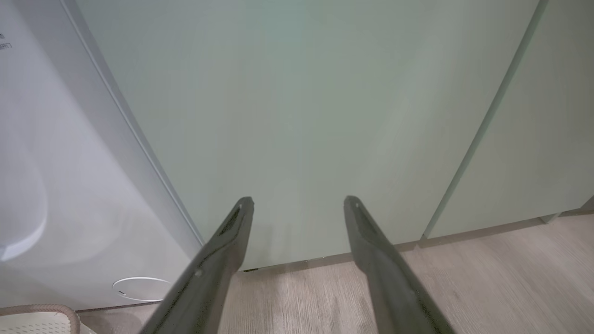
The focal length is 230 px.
Operator: Which one is deeper in the image, the surface at column 285, row 319 or the surface at column 237, row 227?
(A) the surface at column 285, row 319 (B) the surface at column 237, row 227
Robot: A
Operator: Which object has the greater depth, the surface at column 227, row 73 or the surface at column 291, row 302?
(A) the surface at column 227, row 73 (B) the surface at column 291, row 302
Robot: B
Operator: What is the distance between the camera and the surface at column 505, row 306?
(A) 467 millimetres (B) 234 millimetres
Robot: A
Operator: Distance of the surface at column 422, row 145 from the lens?
(A) 443 millimetres (B) 316 millimetres
Robot: B
Operator: I want to know how far the surface at column 237, row 227 is from the surface at column 472, row 237.
(A) 719 millimetres (B) 2563 millimetres (C) 4838 millimetres (D) 1358 millimetres
Robot: A
Operator: Between the surface at column 422, row 145 and the surface at column 285, row 319, what's the distance?
(A) 423 millimetres (B) 283 millimetres
Robot: A
Operator: How far is the surface at column 472, row 237 from where the picture was taken?
(A) 1106 millimetres (B) 600 millimetres (C) 3760 millimetres (D) 2039 millimetres
Robot: B
Operator: How far is the surface at column 505, row 306 from the surface at column 291, row 302?
(A) 459 millimetres (B) 294 millimetres (C) 719 millimetres
Robot: A
